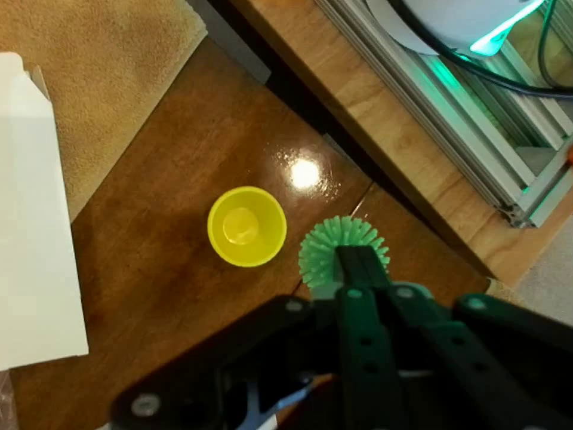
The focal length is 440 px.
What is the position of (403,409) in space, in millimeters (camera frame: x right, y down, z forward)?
(20, 34, 76)

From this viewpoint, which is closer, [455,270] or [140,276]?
[140,276]

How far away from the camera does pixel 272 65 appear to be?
1.619 feet

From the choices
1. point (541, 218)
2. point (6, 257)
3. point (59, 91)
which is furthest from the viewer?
point (541, 218)

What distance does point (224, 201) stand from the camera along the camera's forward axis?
1.080 ft

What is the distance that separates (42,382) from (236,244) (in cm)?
17.5

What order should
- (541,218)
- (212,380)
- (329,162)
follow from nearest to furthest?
(212,380) < (329,162) < (541,218)

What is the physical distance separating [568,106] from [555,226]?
13.2 centimetres

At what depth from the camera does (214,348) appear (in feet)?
0.335

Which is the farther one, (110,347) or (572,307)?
(572,307)

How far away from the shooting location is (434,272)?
408mm

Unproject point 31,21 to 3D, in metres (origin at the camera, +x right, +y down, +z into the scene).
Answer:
(-0.187, -0.142, 0.318)

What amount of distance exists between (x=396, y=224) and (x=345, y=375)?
326mm

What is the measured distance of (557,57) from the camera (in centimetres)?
47.4

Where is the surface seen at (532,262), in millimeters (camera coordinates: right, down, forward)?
(272, 53, 491)

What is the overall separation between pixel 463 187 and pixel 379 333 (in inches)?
16.10

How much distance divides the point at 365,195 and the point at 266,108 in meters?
0.116

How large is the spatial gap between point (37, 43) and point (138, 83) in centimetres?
7.5

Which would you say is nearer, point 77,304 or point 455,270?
point 77,304

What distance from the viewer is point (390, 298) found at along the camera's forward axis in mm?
126

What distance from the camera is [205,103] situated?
0.356 m

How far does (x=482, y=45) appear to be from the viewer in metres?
0.411

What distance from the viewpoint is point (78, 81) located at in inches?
12.86
